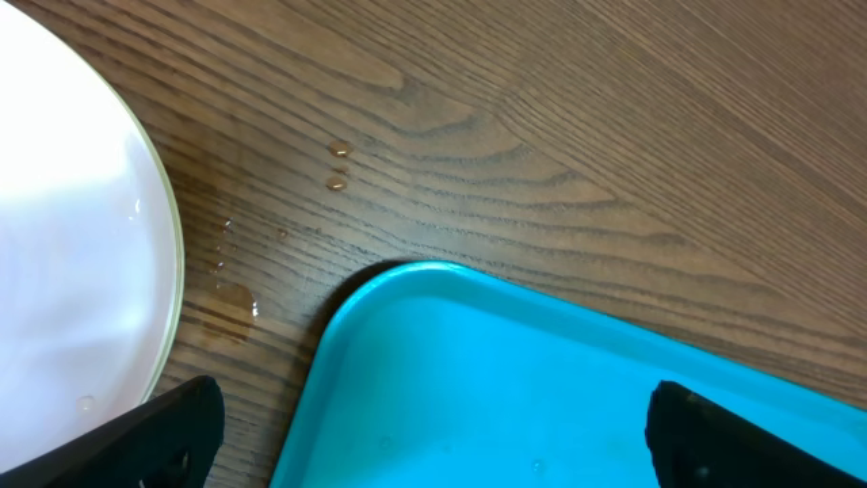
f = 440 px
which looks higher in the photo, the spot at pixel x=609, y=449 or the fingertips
the fingertips
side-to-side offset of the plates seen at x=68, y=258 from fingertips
12.7 cm to the left
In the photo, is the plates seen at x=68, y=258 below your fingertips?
no
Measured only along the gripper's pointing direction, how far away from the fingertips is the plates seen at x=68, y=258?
6.3 cm
